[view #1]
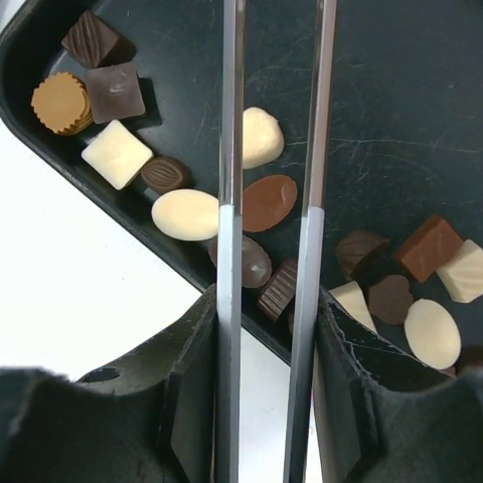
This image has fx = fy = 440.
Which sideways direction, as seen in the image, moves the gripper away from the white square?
right

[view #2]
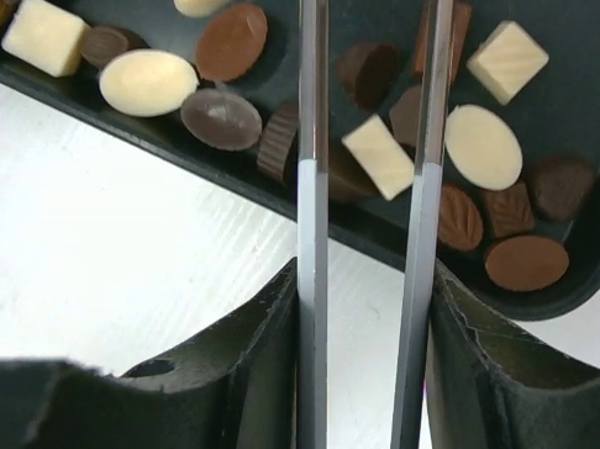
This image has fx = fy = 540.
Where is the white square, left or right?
left

